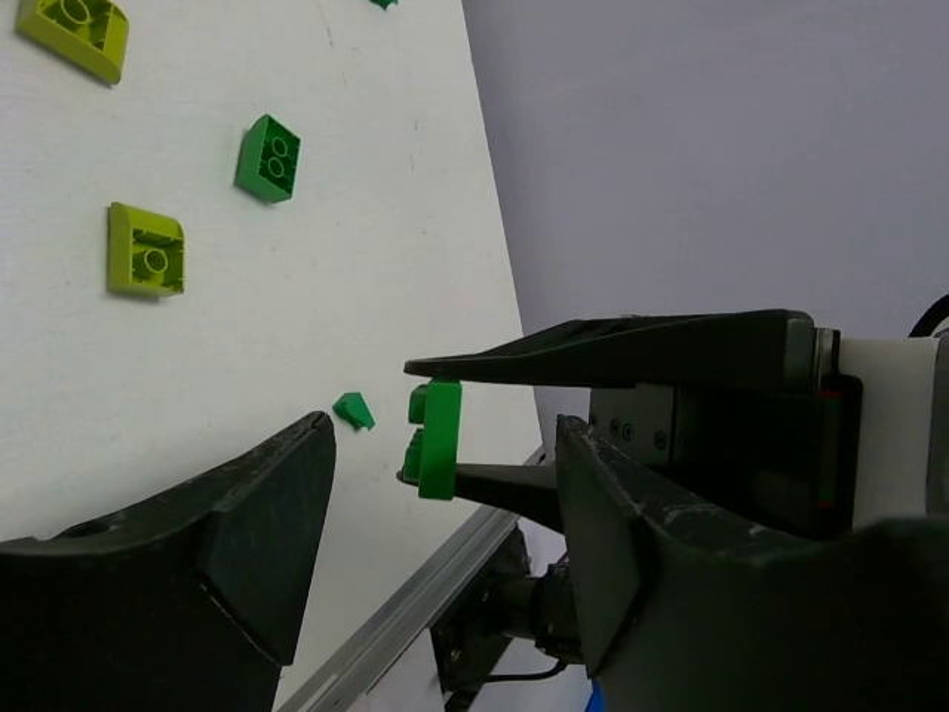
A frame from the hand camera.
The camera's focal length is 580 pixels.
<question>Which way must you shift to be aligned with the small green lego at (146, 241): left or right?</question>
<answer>left</answer>
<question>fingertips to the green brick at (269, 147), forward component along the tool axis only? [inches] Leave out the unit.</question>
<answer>10.9</answer>
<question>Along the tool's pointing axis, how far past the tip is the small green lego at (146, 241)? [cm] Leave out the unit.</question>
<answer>16.7</answer>
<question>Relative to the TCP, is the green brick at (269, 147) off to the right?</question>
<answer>No.</answer>
